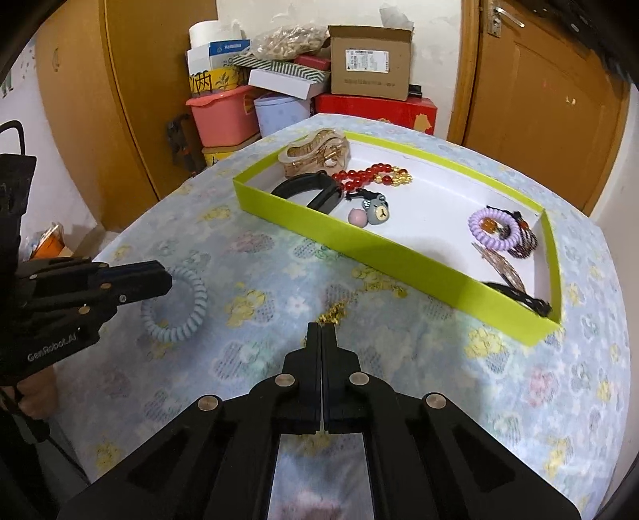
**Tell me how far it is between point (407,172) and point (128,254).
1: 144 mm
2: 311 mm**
2

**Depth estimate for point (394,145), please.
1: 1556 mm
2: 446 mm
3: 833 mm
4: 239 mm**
4

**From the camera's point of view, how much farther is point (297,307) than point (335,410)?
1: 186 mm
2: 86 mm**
2

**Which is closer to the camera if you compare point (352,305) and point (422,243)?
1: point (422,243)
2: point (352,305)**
2

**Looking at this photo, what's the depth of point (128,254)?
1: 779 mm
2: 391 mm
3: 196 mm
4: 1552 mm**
3

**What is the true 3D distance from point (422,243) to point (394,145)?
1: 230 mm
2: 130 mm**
2

